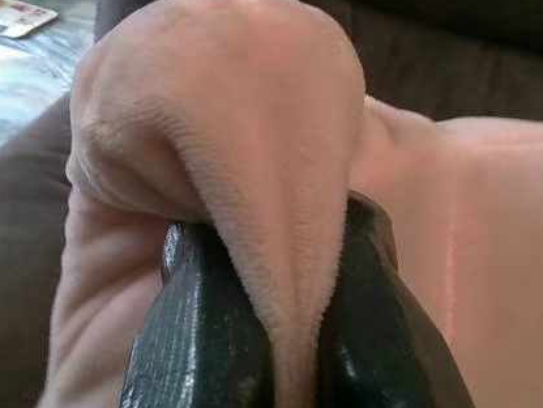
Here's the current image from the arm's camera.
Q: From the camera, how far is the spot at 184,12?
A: 0.073 m.
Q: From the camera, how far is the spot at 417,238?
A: 0.108 m.
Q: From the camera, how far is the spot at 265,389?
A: 0.055 m.
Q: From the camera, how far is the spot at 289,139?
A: 0.067 m.
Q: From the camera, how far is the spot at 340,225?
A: 0.066 m.
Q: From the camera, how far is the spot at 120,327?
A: 0.107 m.
